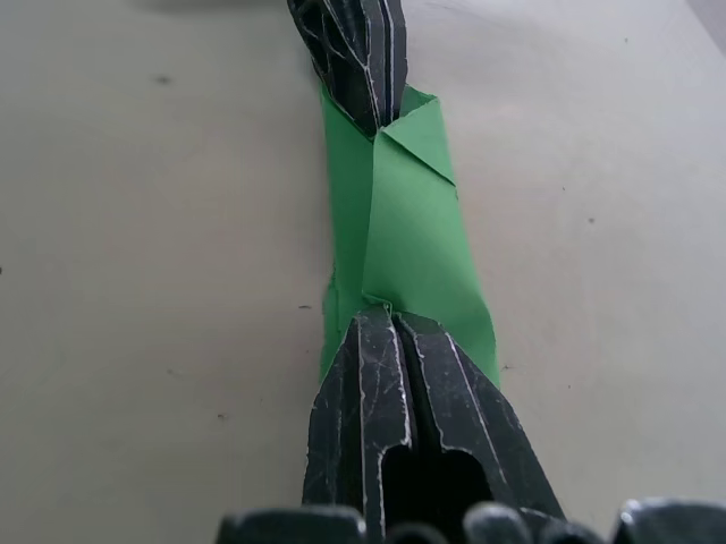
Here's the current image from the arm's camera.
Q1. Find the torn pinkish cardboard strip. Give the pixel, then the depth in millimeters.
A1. I don't see a torn pinkish cardboard strip.

Q2. Is the strip in front of pixel (167,487), as seen from the camera?
A2. no

Q3. Distance of pixel (479,227) from the lens, in millimeters? Reply in plain English.
A3. Roughly 134 mm from the viewpoint.

